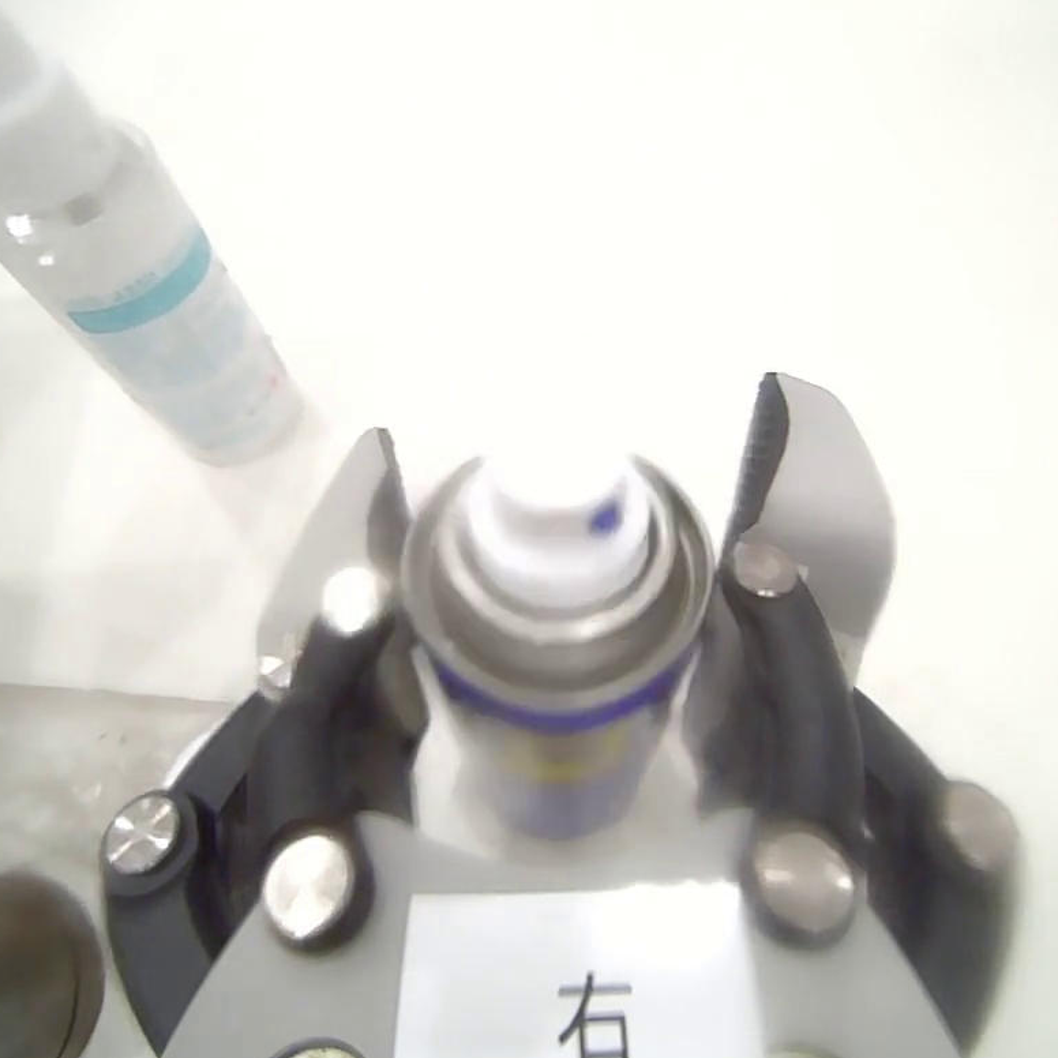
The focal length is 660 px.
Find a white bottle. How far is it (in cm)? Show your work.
Pixel: (85, 220)
Edge pixels: (5, 265), (140, 136)
Span in the image = √((140 - 5)² + (265 - 136)²) = 187 px
True span ≈ 3.8 cm
Depth = focal length · true span / span in the image = 660 · 3.8 / 187 = 13.4 cm
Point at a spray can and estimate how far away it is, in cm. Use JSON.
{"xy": [558, 585], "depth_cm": 8.0}
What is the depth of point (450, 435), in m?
0.210
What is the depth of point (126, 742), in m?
0.164
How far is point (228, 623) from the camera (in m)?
0.180
